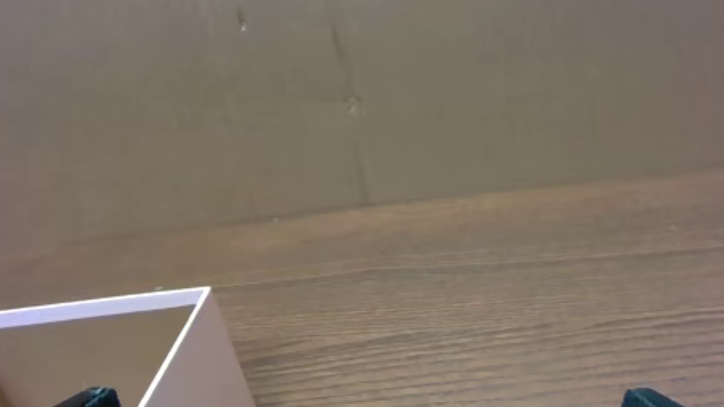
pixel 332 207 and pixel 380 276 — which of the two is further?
pixel 332 207

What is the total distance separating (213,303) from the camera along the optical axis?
0.31 metres

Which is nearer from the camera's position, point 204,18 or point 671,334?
point 671,334

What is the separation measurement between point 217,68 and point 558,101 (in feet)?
1.25

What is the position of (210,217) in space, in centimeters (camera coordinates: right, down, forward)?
(-19.8, 1.8, 68.0)

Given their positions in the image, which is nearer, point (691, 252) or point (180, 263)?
point (691, 252)

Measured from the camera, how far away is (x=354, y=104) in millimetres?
596

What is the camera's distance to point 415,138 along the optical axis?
23.74 inches

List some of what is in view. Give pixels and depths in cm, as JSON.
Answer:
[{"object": "brown cardboard wall", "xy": [333, 72], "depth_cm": 58.4}]

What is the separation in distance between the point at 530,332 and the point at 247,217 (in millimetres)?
408

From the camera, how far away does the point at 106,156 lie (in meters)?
0.66

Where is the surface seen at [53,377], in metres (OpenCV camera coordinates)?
(-0.216, 0.122, 0.357)

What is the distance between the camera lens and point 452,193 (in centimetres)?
62.5

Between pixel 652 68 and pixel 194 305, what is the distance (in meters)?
0.50

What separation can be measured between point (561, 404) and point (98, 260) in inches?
22.16

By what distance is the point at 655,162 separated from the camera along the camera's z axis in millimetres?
580

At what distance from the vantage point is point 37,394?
0.37 m

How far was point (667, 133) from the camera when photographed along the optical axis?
565 mm
